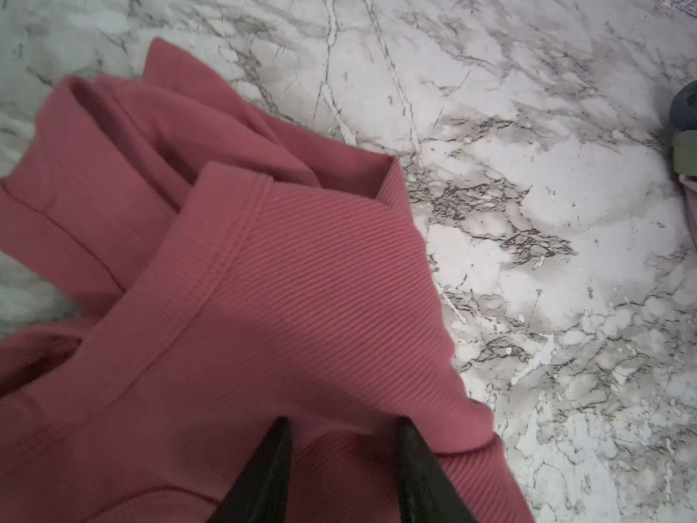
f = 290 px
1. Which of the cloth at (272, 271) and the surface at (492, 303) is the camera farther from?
The surface at (492, 303)
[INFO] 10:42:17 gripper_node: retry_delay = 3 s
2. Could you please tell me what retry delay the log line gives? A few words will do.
3 s
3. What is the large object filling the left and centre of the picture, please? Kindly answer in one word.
Cloth
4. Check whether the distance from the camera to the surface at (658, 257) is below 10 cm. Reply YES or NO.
NO
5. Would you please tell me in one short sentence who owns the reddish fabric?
I can't tell who owns it from the photo.
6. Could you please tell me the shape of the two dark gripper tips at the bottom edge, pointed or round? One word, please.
Pointed
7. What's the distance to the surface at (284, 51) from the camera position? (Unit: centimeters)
19.1 cm
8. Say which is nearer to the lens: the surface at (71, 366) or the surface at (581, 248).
The surface at (71, 366)
